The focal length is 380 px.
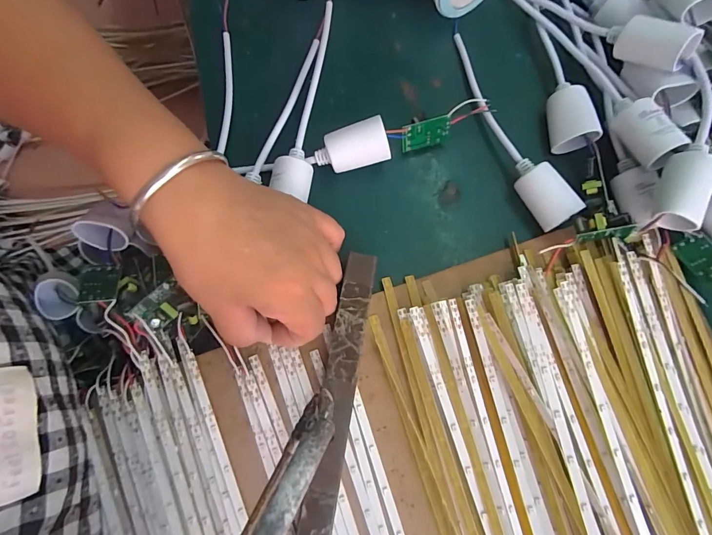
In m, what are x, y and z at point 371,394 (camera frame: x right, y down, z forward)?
(0.010, 0.083, 0.251)

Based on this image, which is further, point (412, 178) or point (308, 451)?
point (412, 178)

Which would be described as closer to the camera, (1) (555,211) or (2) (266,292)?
(2) (266,292)

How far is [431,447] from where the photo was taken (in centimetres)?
23.8

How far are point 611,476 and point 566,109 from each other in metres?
0.250

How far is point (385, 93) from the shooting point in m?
0.311

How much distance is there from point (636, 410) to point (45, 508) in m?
0.318

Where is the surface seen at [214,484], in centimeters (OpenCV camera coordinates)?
(-8.6, 13.2, 23.1)

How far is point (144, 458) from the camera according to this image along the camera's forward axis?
0.231 metres

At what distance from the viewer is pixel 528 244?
0.279m

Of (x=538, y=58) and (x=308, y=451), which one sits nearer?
(x=308, y=451)

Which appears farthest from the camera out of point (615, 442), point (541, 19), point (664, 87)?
point (541, 19)

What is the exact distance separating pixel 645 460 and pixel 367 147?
0.870ft

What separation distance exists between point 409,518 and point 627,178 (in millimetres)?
273

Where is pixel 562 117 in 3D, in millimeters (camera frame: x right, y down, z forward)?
(155, -112, 286)

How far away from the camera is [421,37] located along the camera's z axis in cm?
32.6

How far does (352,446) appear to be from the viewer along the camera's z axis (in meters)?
0.241

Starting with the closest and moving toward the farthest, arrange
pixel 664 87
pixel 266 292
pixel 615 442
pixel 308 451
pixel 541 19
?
1. pixel 308 451
2. pixel 266 292
3. pixel 615 442
4. pixel 664 87
5. pixel 541 19

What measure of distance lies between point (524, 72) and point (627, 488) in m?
0.307

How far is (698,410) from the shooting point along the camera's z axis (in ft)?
0.804

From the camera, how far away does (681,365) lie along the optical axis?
249 millimetres

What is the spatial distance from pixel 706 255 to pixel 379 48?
0.952 ft

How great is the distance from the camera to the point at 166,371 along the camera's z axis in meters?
0.241
